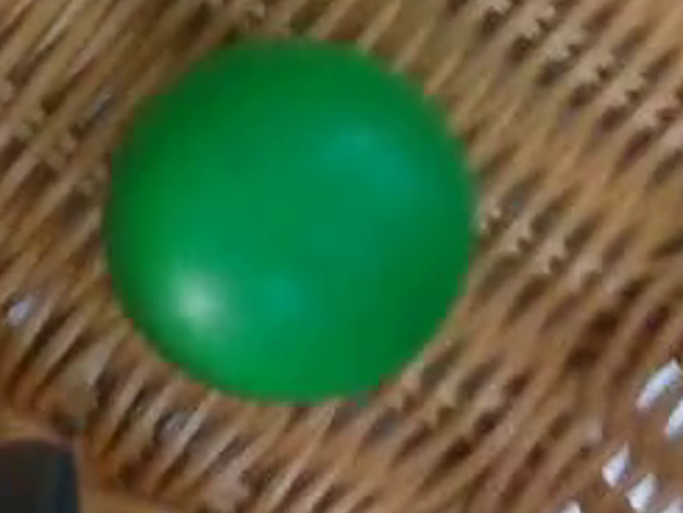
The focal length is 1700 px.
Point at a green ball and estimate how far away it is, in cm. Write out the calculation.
Position in the image: (294, 190)
Edge pixels: (110, 192), (469, 247)
Size in the image = √((469 − 110)² + (247 − 192)²) = 363 px
Actual size ≈ 4.5 cm
Depth = focal length × actual size ÷ size in the image = 1700 × 4.5 ÷ 363 = 21.1 cm
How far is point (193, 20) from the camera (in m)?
0.225
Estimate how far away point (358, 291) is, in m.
0.204
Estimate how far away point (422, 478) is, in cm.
24.2
